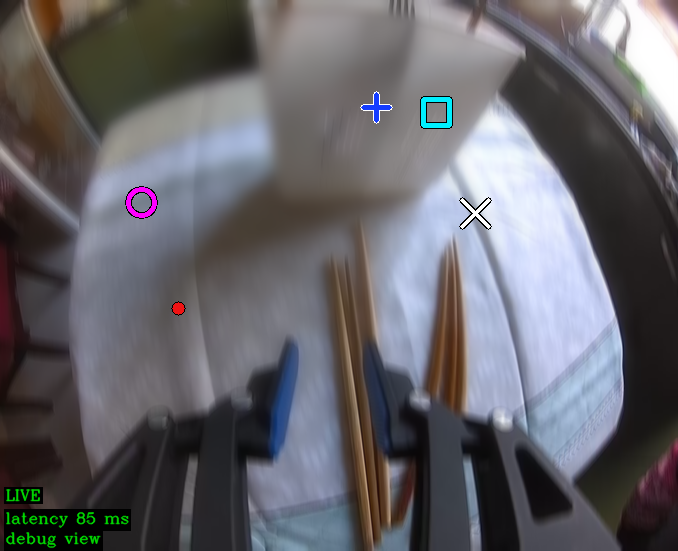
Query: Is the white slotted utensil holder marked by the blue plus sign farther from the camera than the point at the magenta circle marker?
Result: No
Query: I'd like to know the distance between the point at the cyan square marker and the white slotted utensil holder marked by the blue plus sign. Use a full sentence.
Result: A string stretched from the point at the cyan square marker to the white slotted utensil holder marked by the blue plus sign would measure 38 millimetres.
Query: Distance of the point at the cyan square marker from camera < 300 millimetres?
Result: Yes
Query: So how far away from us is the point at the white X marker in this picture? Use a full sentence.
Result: The camera sees the point at the white X marker at a depth of 237 millimetres.
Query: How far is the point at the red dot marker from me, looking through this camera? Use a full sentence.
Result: The point at the red dot marker has a depth from the camera of 182 millimetres.
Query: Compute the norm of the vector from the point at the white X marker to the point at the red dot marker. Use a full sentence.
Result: The point at the white X marker and the point at the red dot marker sit about 270 millimetres from each other.
